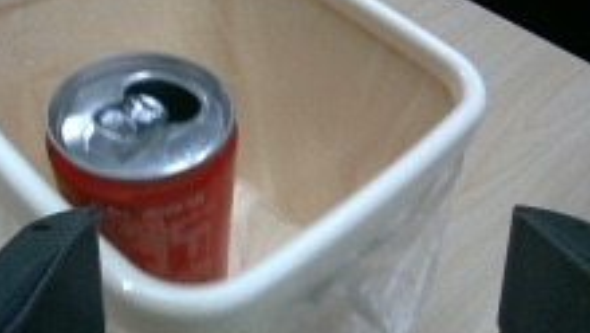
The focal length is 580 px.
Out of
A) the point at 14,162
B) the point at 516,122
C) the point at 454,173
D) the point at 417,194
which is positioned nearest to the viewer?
the point at 14,162

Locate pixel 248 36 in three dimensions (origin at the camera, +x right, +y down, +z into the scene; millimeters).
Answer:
(-24, -64, 291)

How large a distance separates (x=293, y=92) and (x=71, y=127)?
0.469 feet

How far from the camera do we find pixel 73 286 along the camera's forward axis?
0.08m

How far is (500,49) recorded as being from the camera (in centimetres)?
51.5

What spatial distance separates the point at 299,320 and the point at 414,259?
0.06m

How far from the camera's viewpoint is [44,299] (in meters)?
0.07

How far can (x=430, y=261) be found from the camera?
0.23 meters

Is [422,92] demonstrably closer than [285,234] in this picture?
Yes

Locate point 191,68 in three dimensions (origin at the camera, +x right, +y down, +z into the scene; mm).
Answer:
(-33, -31, 186)

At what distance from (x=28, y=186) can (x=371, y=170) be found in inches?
6.50

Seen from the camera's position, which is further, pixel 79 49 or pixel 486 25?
pixel 486 25

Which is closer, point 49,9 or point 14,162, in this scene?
point 14,162

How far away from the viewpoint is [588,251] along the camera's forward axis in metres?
0.08

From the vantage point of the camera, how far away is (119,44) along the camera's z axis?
26.4 centimetres

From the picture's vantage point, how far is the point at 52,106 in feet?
0.55

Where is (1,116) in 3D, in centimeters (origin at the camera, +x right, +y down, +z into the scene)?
(-12.1, -2.0, 23.3)

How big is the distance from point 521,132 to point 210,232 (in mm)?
326

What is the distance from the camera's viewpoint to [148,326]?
0.14 m

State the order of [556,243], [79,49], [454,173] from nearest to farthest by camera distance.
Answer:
[556,243]
[454,173]
[79,49]

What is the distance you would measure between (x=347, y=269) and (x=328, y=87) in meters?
0.11

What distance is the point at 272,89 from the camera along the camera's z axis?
0.30m

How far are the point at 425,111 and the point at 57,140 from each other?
0.14 m
